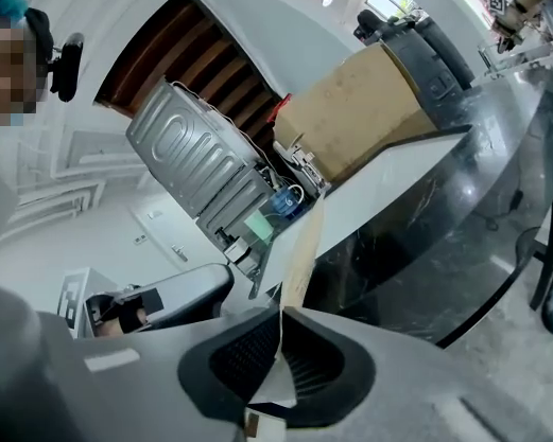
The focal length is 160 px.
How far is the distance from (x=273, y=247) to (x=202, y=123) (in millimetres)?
779

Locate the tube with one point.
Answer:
(304, 264)

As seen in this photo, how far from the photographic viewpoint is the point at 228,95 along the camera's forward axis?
1.609 metres

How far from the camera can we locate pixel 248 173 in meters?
0.796

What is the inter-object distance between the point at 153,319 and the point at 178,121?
101.4cm

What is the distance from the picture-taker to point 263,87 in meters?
1.703

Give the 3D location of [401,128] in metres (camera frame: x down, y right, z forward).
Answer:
(-0.306, 0.399, 0.396)

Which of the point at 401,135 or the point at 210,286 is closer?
the point at 210,286

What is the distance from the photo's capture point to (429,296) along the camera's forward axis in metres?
0.080

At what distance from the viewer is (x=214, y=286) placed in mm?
123

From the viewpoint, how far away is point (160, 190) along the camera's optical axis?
269.7 cm

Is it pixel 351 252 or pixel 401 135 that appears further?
pixel 401 135

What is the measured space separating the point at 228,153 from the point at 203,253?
232.8cm

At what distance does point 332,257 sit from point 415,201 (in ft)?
0.351

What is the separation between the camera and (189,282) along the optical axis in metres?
0.119

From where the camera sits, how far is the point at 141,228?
6.462ft

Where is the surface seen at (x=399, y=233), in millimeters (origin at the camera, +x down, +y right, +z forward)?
(11, 111, 122)

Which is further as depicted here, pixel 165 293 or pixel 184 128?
pixel 184 128
